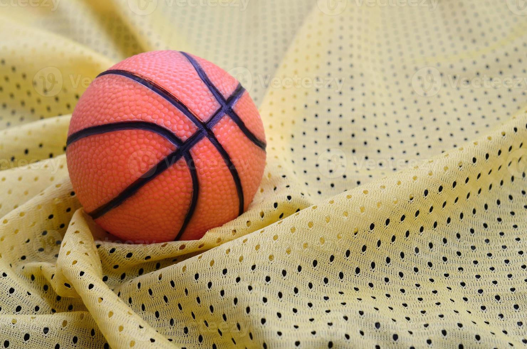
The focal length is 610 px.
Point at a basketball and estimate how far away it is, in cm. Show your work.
Location: (165, 147)
Edges: (67, 166), (262, 129)
Size in the image = √((262 - 67)² + (166 - 129)²) = 198 px
Real size ≈ 6.1 cm
Distance from the camera = focal length · real size / size in the image = 610 · 6.1 / 198 = 18.8 cm
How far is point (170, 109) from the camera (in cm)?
18.3
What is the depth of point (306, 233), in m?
0.19
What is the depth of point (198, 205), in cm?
19.0
